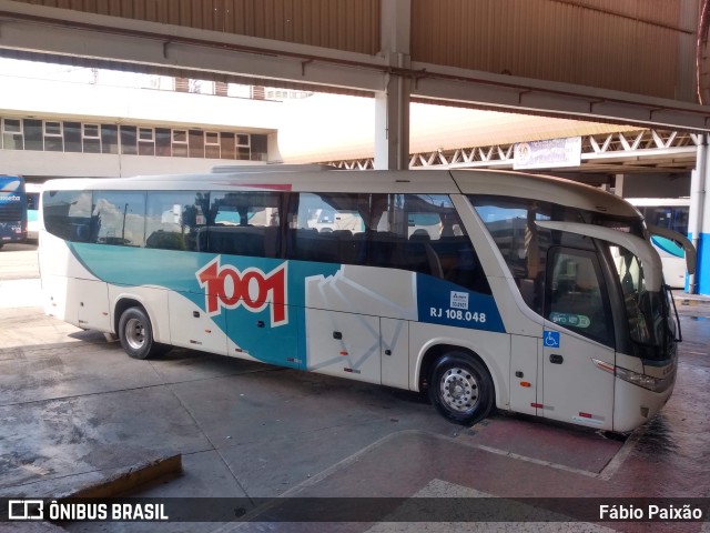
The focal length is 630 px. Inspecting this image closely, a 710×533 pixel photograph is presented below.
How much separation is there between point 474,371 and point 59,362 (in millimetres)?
6939

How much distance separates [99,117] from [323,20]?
1142 inches

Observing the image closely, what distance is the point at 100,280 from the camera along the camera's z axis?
10898 millimetres

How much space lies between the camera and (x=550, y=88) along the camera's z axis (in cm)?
1286

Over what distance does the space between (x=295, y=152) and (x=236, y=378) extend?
23879mm

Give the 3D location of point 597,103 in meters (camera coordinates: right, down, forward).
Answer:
(5.29, -3.55, 13.73)

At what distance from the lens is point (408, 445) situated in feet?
21.2

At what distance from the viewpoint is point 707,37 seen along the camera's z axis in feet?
50.7

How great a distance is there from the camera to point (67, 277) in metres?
11.4

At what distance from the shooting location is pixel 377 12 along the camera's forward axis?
11109mm

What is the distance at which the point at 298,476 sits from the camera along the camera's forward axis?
600cm

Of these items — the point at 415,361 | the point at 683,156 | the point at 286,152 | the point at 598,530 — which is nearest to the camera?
the point at 598,530

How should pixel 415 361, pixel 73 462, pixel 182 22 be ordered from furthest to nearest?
pixel 182 22
pixel 415 361
pixel 73 462

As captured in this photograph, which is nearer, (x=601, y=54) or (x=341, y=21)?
(x=341, y=21)

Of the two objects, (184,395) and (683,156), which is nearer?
(184,395)

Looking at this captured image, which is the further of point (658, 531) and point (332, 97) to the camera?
point (332, 97)

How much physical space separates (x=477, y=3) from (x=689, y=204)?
11.3 m

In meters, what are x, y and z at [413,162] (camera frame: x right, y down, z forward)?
(2.27, -4.05, 24.55)

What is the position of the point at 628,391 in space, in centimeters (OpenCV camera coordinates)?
(267, 122, 614)

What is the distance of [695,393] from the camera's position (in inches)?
332

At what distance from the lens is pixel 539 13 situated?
42.0 ft

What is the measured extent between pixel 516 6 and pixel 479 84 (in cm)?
191

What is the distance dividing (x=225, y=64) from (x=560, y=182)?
5.55m
